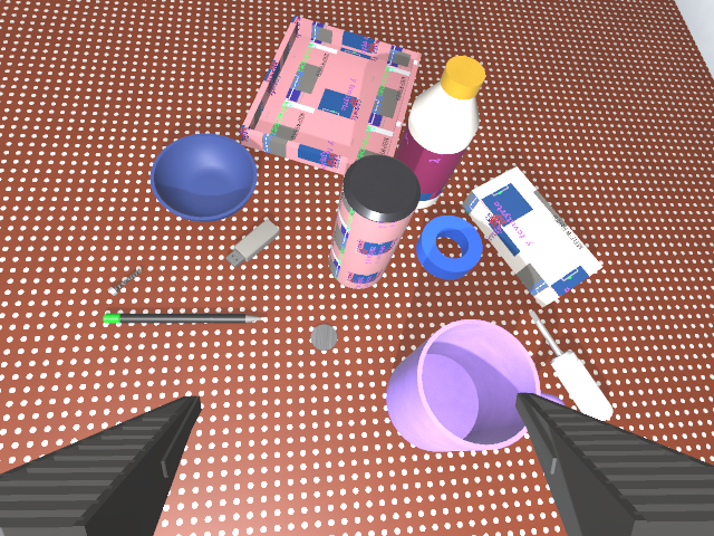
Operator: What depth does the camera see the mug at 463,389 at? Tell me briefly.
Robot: About 0.379 meters.
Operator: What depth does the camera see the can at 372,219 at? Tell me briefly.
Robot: About 0.286 meters.
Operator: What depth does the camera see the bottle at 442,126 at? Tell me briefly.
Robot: About 0.346 meters.
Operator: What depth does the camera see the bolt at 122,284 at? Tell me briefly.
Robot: About 0.374 meters.
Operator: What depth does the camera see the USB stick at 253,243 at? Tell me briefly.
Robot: About 0.398 meters.
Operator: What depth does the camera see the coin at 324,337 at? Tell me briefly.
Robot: About 0.382 meters.
